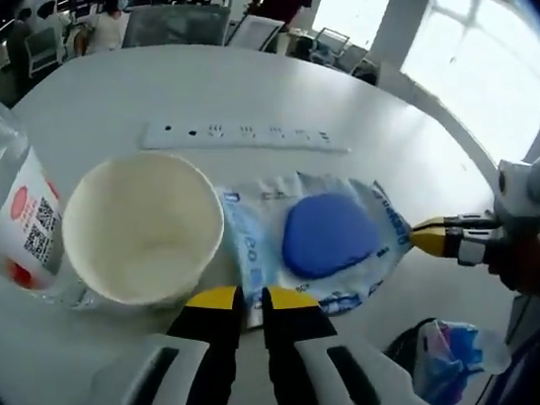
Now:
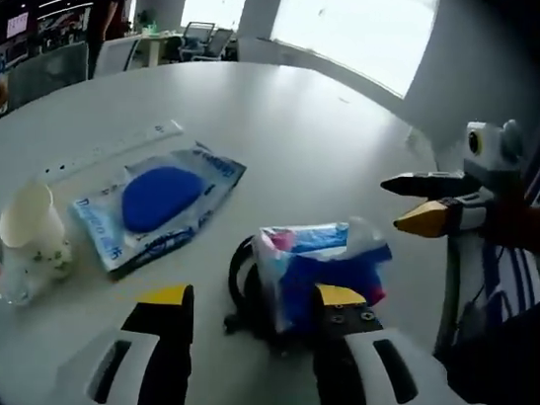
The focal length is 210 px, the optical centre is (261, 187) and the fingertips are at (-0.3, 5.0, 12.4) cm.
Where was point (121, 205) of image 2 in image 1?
[284, 228]
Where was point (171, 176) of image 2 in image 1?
[350, 213]
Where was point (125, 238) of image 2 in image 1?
[280, 280]
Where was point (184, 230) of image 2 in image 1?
[350, 295]
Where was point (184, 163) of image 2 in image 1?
[363, 203]
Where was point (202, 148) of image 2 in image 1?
[381, 192]
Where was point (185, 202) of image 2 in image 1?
[358, 257]
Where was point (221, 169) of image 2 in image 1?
[397, 231]
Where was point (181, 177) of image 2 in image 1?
[360, 220]
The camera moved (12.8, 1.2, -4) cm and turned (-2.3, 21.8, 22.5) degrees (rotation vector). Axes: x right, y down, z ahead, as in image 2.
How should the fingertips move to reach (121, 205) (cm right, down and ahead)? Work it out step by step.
In image 1: (284, 228)
Lens distortion: too large to triangulate
Depth by eye: about 20.8 cm
Right of the camera: about -16.5 cm
Down from the camera: about 2.2 cm
From the fingertips = (right, down, depth) - fingertips = (-16.5, 2.2, 20.8) - (-0.3, 5.0, 12.4) = (-16.2, -2.8, 8.4) cm
Is that point where the fingertips would close? no
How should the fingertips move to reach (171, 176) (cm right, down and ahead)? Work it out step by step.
In image 1: (350, 213)
Lens distortion: too large to triangulate
Depth by eye: about 25.3 cm
Right of the camera: about -11.6 cm
Down from the camera: about -1.5 cm
From the fingertips = (right, down, depth) - fingertips = (-11.6, -1.5, 25.3) - (-0.3, 5.0, 12.4) = (-11.3, -6.5, 12.9) cm
Is that point where the fingertips would close? no
